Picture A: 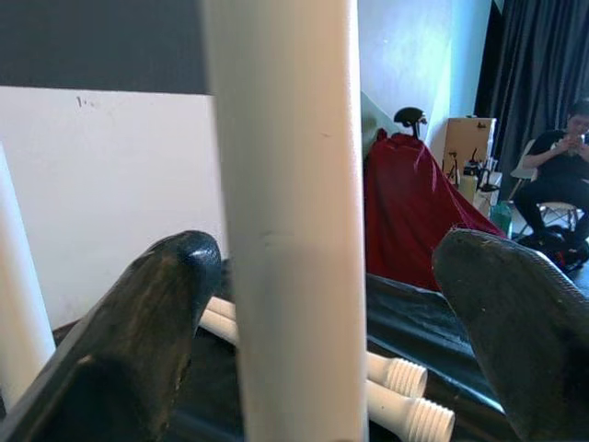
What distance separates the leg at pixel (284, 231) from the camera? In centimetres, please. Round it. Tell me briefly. Somewhere near 7 centimetres.
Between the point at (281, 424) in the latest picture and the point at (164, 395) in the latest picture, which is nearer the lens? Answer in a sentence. I'd say the point at (164, 395) in the latest picture.
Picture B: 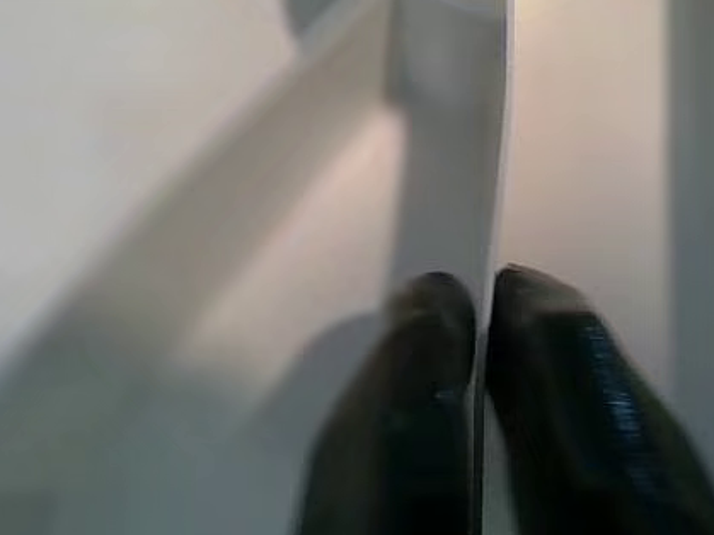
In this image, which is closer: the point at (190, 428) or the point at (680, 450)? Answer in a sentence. I'd say the point at (680, 450).
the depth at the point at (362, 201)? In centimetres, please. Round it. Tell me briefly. 14 centimetres, roughly.
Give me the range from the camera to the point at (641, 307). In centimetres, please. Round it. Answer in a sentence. It's about 12 centimetres away.
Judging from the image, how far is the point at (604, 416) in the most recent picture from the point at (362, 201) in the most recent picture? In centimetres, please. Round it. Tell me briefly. roughly 8 centimetres
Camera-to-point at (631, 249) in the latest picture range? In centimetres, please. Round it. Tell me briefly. Roughly 12 centimetres.
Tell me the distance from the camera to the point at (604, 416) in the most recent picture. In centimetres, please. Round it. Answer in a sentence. It's 6 centimetres away.
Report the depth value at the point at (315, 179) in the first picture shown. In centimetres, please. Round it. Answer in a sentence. The point at (315, 179) in the first picture shown sits about 7 centimetres away.
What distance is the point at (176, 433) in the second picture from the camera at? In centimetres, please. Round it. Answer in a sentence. I'd estimate 12 centimetres.
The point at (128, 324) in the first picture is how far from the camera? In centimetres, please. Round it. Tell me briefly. Maybe 6 centimetres.
